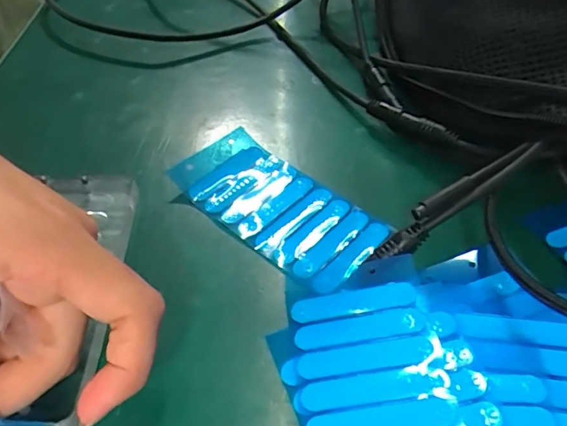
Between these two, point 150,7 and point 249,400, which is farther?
point 150,7

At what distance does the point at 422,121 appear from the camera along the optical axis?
27.3 centimetres

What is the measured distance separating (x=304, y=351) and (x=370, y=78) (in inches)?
7.76

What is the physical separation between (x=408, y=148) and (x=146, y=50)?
7.85 inches

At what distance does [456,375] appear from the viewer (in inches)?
7.15

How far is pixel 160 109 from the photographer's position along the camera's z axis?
1.027 feet

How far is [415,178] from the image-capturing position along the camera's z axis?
0.28 m

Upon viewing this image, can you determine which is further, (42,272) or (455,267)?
(455,267)

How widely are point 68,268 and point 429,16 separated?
331 mm

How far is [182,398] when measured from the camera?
0.617ft

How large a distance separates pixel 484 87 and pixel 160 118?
0.622 ft

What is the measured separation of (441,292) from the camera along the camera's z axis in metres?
0.21

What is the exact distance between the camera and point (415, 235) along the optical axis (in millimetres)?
215

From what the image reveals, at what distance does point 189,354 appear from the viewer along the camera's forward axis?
7.89 inches

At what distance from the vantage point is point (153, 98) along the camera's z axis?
31.8cm

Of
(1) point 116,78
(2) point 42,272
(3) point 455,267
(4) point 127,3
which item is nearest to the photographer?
(2) point 42,272

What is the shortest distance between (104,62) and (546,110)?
277mm

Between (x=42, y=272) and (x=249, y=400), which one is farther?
(x=249, y=400)

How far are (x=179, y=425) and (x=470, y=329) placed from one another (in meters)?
0.12

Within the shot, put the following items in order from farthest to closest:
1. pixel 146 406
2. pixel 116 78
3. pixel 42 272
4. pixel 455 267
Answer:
pixel 116 78
pixel 455 267
pixel 146 406
pixel 42 272

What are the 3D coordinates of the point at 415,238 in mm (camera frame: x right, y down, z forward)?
(58, 11, 215)

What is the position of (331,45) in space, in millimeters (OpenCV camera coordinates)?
(36, -127, 371)

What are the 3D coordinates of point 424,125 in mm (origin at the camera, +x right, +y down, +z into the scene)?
(78, -49, 274)
